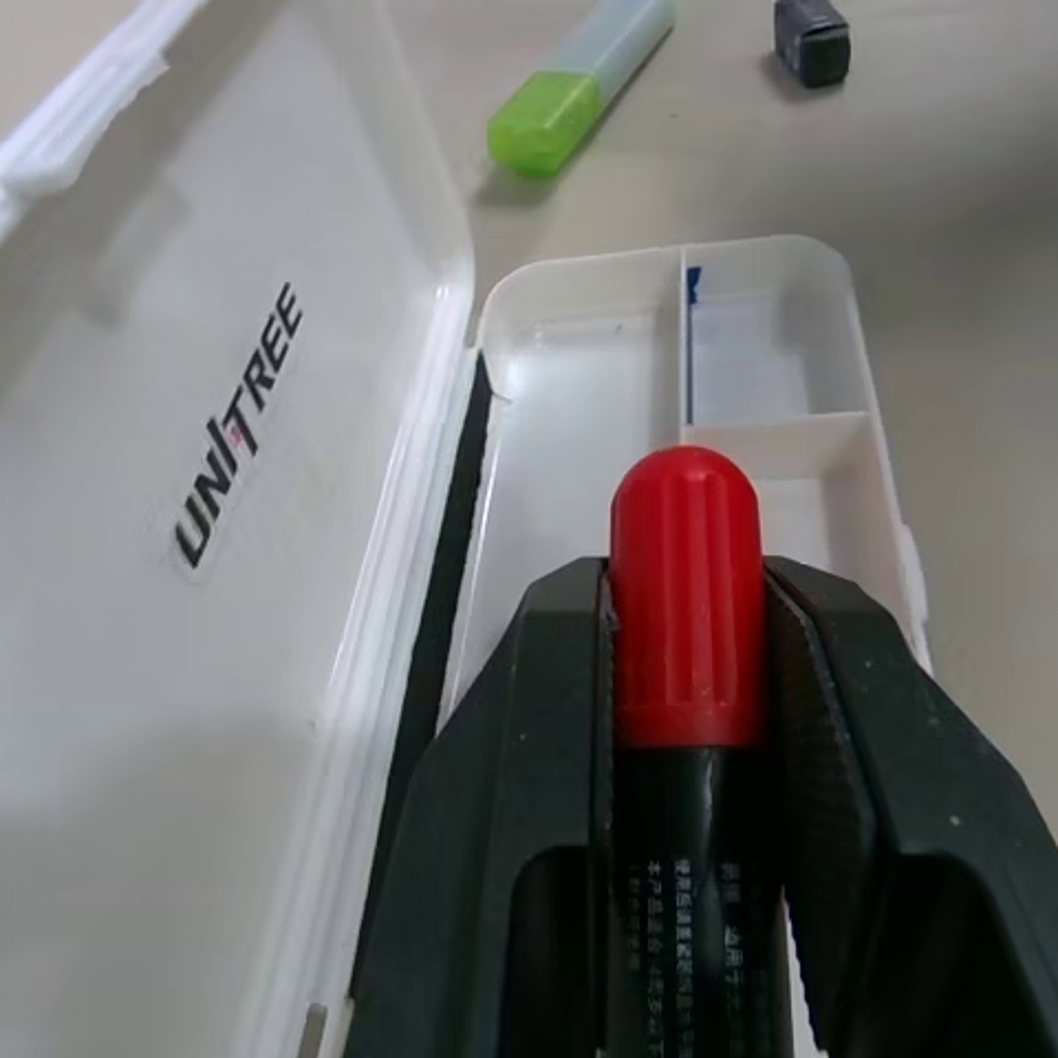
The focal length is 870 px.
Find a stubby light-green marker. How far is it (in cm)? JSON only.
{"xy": [552, 111], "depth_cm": 24.5}
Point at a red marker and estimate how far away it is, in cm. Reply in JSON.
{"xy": [695, 975], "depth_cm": 7.2}
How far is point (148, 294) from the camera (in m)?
0.100
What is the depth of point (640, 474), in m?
0.095
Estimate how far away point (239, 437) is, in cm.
11.7
